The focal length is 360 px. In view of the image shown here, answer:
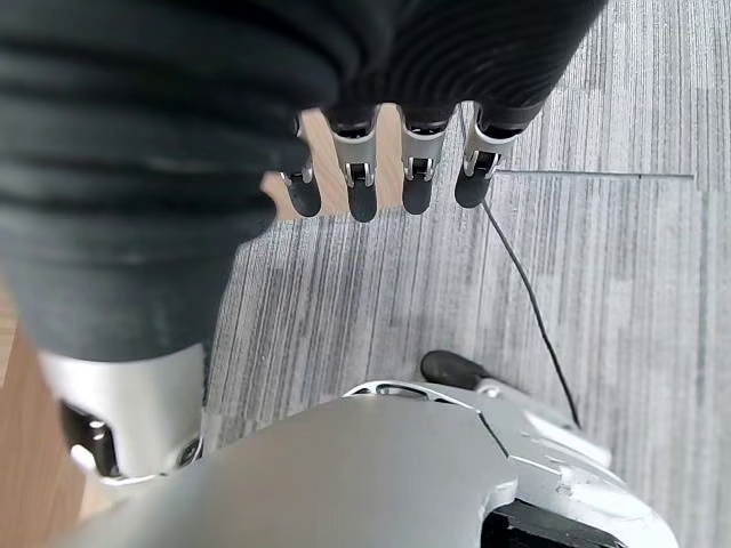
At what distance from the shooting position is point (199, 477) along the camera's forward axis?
0.315 feet

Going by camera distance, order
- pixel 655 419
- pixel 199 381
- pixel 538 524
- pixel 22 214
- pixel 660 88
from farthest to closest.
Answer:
pixel 660 88 > pixel 655 419 > pixel 538 524 > pixel 199 381 > pixel 22 214

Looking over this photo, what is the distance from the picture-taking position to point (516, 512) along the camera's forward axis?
13.0cm

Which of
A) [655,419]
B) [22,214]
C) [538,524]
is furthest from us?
[655,419]

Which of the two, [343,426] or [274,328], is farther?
[274,328]

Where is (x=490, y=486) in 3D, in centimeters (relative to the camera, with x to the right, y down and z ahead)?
(5.3, 7.2, 13.4)

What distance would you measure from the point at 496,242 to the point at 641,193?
0.234 metres

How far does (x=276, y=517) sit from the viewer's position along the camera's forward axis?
3.52 inches

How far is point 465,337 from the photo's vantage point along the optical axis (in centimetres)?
59.4

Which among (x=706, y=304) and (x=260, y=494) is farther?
(x=706, y=304)

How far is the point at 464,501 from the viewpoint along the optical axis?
118mm

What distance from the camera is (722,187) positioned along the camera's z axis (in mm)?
552

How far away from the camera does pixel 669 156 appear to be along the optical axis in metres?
0.574

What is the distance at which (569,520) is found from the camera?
13.4cm

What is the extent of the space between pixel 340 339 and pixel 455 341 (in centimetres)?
19.5

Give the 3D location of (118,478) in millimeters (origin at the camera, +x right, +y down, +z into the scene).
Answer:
(-48, 39, 75)

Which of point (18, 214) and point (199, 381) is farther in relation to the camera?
point (199, 381)

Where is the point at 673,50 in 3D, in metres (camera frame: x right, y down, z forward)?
(0.555, -0.410, 0.596)

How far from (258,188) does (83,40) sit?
0.103ft

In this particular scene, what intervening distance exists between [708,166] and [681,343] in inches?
11.33

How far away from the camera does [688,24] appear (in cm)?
59.7

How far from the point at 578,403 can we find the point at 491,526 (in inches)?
20.55

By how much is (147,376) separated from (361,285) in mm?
585
